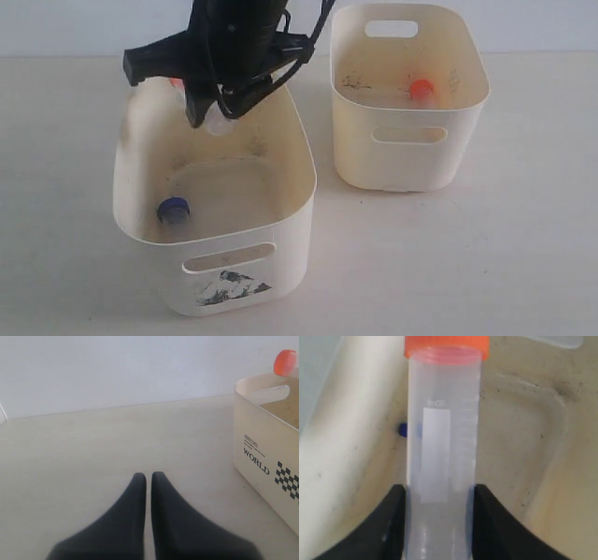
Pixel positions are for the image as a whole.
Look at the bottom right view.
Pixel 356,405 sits 18.6 centimeters from the camera.
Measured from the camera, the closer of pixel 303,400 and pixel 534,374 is pixel 534,374.
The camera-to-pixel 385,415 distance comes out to 23.1 centimeters.
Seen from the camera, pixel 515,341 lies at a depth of 19.1 centimeters.
